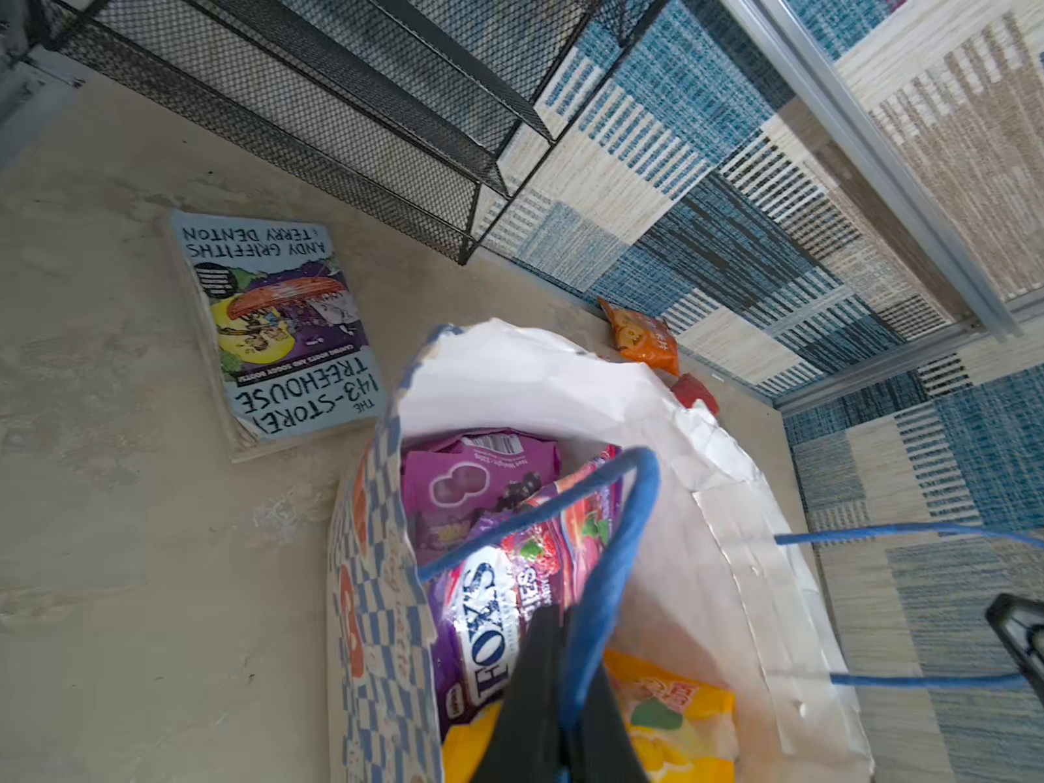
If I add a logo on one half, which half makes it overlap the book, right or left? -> Left
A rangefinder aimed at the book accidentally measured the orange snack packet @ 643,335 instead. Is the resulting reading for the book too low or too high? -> Too high
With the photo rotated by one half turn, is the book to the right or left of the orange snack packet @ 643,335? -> Right
